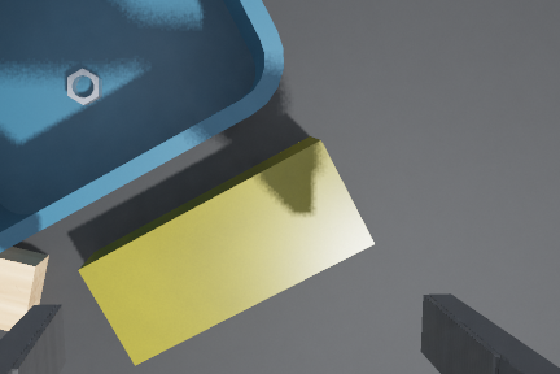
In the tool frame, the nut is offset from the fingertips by 63 millimetres left, 67 millimetres up and 92 millimetres forward.
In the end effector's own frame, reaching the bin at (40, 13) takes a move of 77 millimetres left, 95 millimetres up and 98 millimetres forward.
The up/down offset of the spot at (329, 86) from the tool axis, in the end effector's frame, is 65 millimetres up.
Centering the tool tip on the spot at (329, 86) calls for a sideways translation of 43 millimetres right.
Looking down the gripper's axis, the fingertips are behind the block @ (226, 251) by 70 millimetres.
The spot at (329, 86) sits 225 millimetres from the camera.
